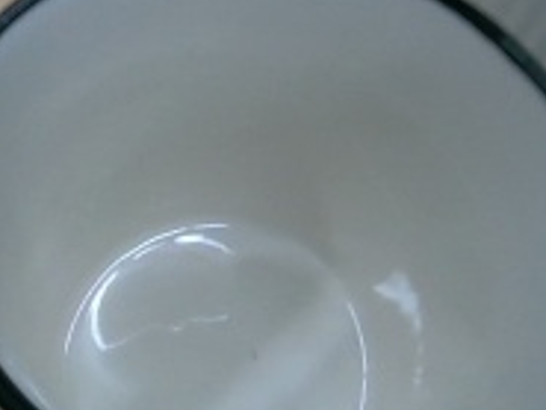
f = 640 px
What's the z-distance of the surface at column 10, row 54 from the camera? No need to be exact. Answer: 9 cm
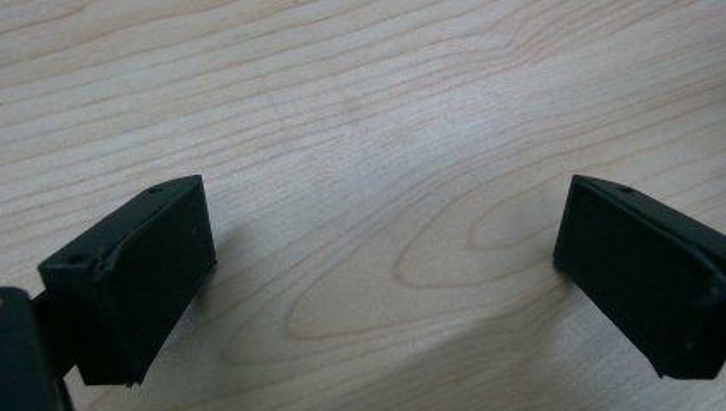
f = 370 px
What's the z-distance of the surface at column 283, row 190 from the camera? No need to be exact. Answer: 11 cm
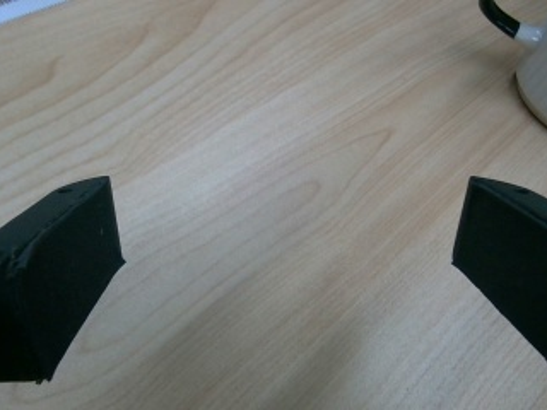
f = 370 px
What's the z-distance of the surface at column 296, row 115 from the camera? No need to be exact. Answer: 18 cm
